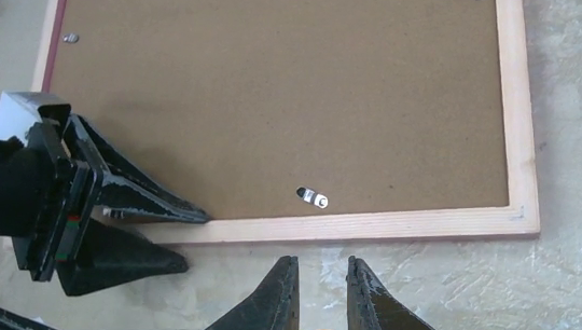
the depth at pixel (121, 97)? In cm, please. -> 42.3 centimeters
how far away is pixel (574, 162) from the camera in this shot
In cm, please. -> 24.9 centimeters
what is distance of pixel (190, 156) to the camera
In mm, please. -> 369 millimeters
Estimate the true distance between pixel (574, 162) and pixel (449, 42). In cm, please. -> 10.7 centimeters
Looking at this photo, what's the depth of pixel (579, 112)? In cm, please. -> 25.6 centimeters
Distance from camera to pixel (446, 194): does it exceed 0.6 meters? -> no
